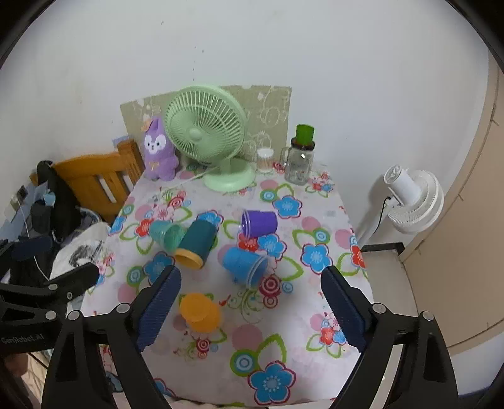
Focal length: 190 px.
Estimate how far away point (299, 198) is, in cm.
57.0
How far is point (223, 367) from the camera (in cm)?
27.3
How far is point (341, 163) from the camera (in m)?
0.701
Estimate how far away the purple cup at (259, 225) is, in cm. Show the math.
Real span ≈ 5.9 cm
Edges: (259, 210), (259, 236)
Apparent span = 236 − 210 = 26 px
Depth = focal length × real span / apparent span = 190 × 5.9 / 26 = 43.1 cm
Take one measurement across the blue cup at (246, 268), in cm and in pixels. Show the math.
Real span ≈ 9.2 cm
Edges: (222, 261), (264, 274)
Apparent span = √((264 − 222)² + (274 − 261)²) = 44 px
